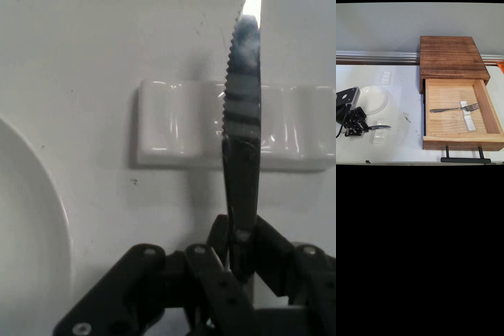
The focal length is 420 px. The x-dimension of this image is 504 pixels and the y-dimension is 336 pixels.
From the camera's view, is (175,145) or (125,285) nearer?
(125,285)

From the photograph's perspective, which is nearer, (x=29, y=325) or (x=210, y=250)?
(x=210, y=250)

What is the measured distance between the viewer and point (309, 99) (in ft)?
0.720

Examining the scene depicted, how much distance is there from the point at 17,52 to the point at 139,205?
0.106m

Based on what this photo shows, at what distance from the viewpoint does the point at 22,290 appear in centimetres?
20.5

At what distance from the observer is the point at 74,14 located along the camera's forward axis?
0.768 feet

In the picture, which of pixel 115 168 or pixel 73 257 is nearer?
pixel 73 257

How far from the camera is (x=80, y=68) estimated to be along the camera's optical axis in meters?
0.230

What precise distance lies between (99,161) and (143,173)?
0.024m

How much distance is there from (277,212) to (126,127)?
0.093 meters

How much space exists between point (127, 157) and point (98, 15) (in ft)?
0.267

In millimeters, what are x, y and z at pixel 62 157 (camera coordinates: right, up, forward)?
(-56, 6, 223)

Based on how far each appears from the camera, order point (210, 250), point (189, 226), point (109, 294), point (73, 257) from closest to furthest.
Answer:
point (109, 294)
point (210, 250)
point (73, 257)
point (189, 226)

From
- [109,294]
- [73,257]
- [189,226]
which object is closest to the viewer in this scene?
[109,294]

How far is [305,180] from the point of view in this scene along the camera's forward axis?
9.10 inches

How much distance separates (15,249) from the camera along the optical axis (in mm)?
209

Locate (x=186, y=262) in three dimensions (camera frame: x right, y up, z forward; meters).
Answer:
(0.006, -0.030, 0.134)

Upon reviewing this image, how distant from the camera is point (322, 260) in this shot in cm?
13.1

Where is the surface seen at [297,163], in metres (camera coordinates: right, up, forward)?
(0.066, 0.002, 0.217)

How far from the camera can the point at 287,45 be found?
0.793 feet

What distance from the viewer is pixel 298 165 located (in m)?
0.220

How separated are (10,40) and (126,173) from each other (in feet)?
0.314
